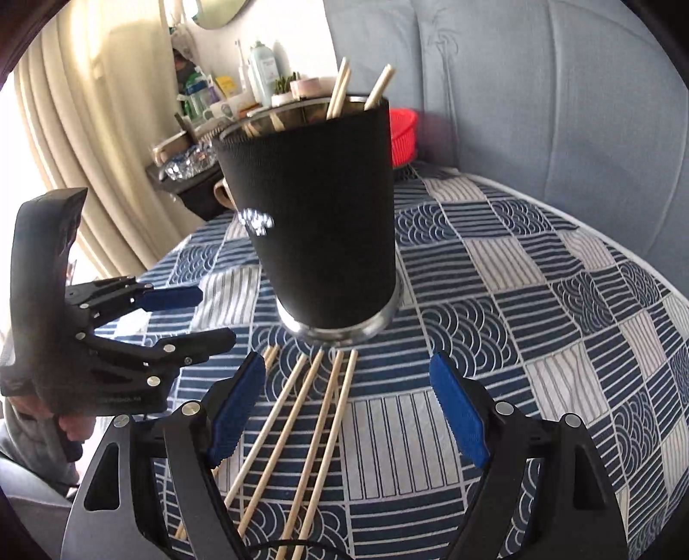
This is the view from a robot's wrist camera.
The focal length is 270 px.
distance from camera to the spot at (196, 97)?
21.9 in
What is the distance between the spot at (443, 416) and the spot at (518, 211), measured point to point?
11.2 in
What's the camera's distance to the spot at (443, 416)?
6.2 in
please estimate depth for the spot at (507, 149)
11.2 in
Give me the range from the camera to the spot at (518, 211).
11.4 in
What's the spatial distance between the spot at (507, 149) and the spot at (508, 104)?
2.7 in
Where along the depth axis is the spot at (422, 315), counting from the camera?
8.4 in
